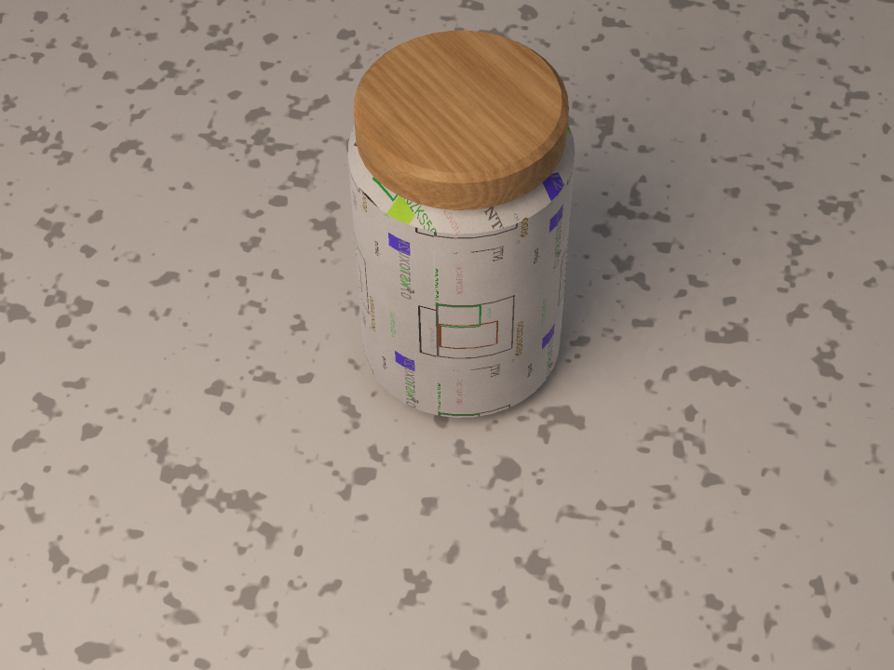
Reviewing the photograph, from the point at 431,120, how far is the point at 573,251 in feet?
0.45

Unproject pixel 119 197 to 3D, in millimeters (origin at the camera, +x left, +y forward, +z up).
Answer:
(120, 598, 50)

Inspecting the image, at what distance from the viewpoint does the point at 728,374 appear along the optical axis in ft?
1.79

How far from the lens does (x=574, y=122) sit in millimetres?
619

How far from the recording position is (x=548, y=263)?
1.598 ft

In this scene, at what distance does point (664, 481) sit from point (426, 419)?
80mm

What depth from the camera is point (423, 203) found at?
1.490ft

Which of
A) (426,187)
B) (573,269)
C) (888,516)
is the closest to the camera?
(426,187)

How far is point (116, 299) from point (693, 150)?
0.22 metres

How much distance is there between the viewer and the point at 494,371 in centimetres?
51.2

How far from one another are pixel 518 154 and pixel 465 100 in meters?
0.03

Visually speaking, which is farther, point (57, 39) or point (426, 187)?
point (57, 39)

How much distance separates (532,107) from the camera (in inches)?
18.09

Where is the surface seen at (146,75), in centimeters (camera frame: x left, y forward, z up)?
(11.7, 63.6, 10.1)

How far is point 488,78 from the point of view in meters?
0.47

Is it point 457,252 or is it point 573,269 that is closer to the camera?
point 457,252

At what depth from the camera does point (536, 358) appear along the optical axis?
0.52 m
